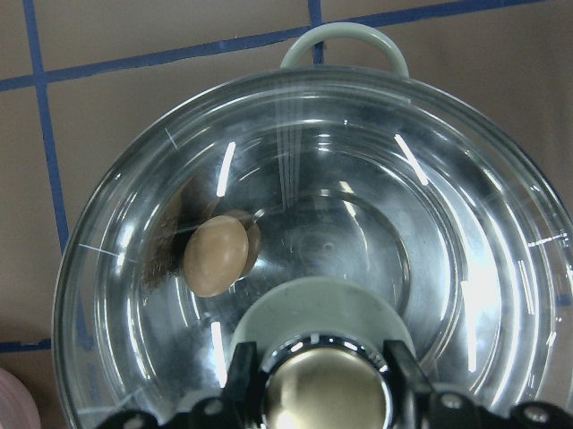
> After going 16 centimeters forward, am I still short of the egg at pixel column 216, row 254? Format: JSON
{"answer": false}
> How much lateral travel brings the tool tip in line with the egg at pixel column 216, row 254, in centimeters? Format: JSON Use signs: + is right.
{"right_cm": -6.1}
